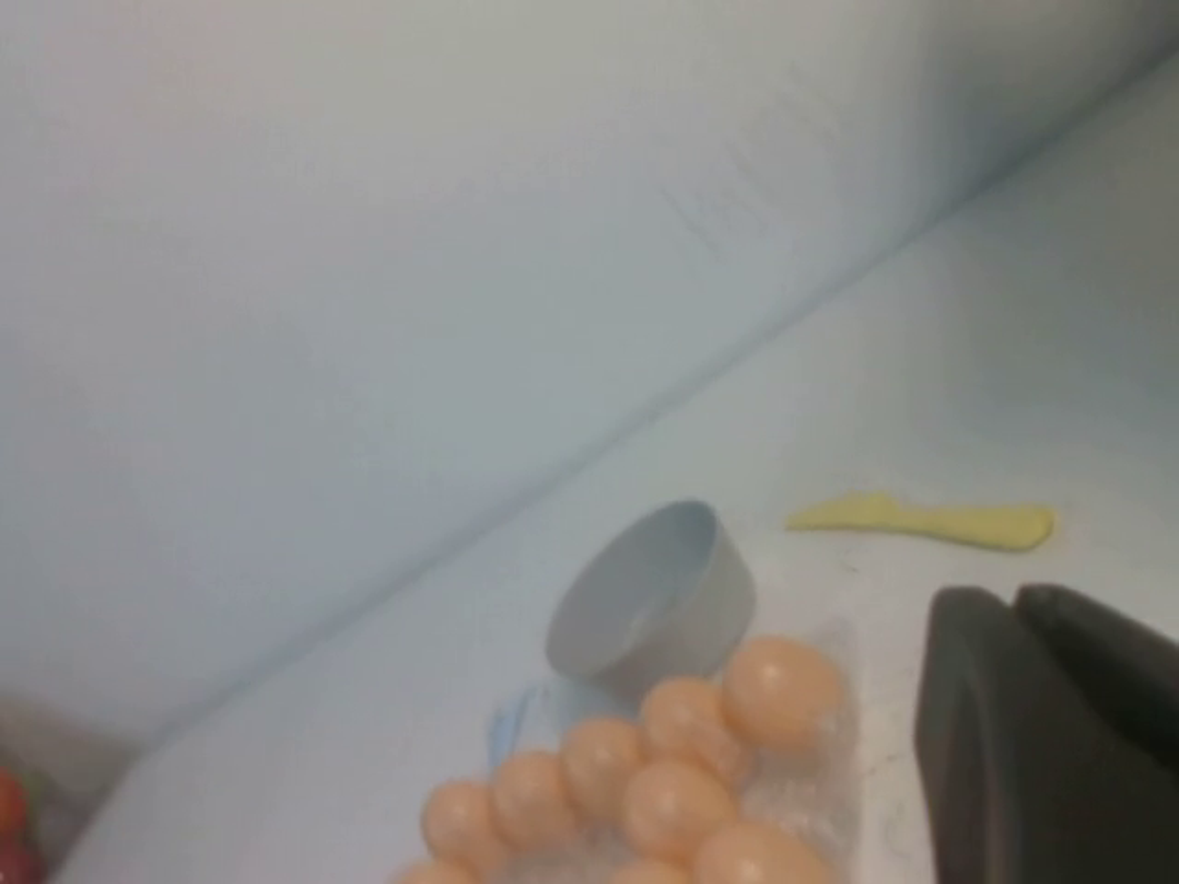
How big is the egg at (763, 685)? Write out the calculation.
Actual size ≈ 4.6 cm
Opposite edges: (726, 667), (831, 719)
Apparent size = √((831 - 726)² + (719 - 667)²) = 117 px
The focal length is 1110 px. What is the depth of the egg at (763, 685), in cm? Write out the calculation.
Depth = focal length · actual size / apparent size = 1110 · 4.6 / 117 = 43.6 cm
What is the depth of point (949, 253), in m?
0.709
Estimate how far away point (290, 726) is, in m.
0.997
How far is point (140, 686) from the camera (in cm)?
115.0
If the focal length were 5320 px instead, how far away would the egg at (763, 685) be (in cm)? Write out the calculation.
Depth = focal length · actual size / apparent size = 5320 · 4.6 / 117 = 209.2 cm
